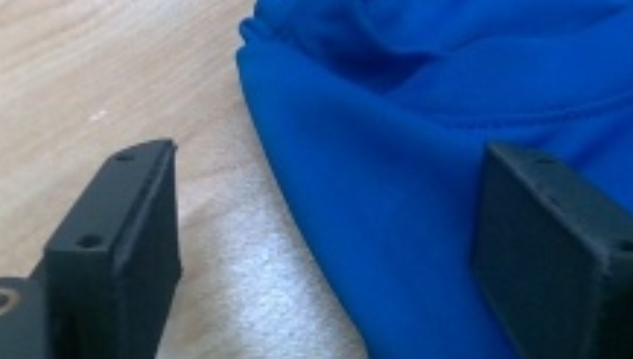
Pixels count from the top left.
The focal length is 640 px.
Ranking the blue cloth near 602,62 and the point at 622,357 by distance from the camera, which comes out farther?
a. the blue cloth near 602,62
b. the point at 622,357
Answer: a
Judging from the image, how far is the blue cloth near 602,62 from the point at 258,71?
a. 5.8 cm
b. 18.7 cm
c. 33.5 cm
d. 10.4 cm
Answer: a
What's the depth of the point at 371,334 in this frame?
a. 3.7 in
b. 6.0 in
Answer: a
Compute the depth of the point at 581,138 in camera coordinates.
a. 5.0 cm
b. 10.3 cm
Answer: b
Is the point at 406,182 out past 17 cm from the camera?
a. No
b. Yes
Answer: a
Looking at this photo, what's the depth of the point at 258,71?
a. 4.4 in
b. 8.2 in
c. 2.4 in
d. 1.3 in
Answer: a
